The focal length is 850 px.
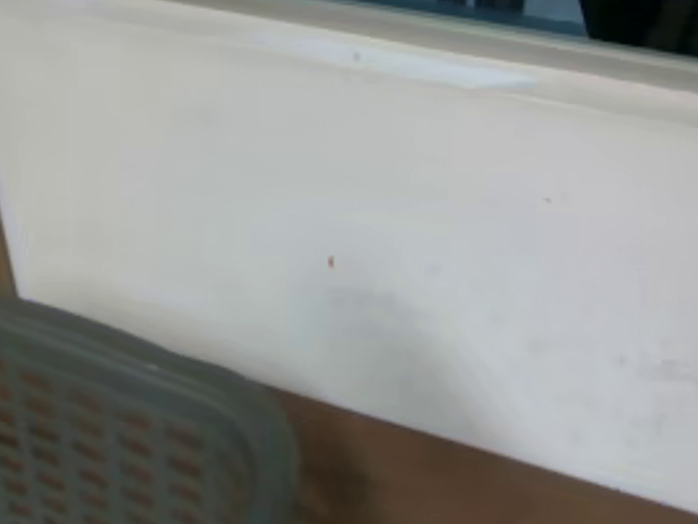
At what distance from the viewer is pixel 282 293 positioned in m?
0.767

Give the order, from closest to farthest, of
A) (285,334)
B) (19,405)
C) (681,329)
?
(19,405) < (681,329) < (285,334)

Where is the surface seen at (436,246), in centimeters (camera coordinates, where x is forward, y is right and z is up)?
(68.0, 6.8, 1.3)

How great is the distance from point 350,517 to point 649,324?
292mm

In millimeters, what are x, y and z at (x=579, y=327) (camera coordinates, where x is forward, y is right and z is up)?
(681, 180, -50)

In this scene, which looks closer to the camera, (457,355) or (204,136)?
(204,136)

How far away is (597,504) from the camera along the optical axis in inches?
29.81

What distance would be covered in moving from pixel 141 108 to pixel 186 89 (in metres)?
0.050

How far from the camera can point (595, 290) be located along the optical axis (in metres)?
0.655

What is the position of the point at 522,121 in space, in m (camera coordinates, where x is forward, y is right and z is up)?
(0.592, 0.119, 0.098)

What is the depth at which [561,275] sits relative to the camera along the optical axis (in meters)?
0.658

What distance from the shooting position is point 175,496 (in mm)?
502

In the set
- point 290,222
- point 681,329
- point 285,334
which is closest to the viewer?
point 681,329

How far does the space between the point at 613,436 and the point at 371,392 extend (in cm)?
21.6

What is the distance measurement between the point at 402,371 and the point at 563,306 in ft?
0.553

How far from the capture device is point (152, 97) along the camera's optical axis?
68.3 centimetres

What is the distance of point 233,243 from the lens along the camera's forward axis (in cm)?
75.1

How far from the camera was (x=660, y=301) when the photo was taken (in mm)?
644

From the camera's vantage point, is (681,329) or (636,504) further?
(636,504)

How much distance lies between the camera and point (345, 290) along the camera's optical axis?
0.739m

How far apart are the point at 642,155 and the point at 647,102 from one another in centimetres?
3.7

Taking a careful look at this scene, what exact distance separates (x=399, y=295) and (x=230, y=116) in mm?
207

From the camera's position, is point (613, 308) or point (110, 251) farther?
point (110, 251)
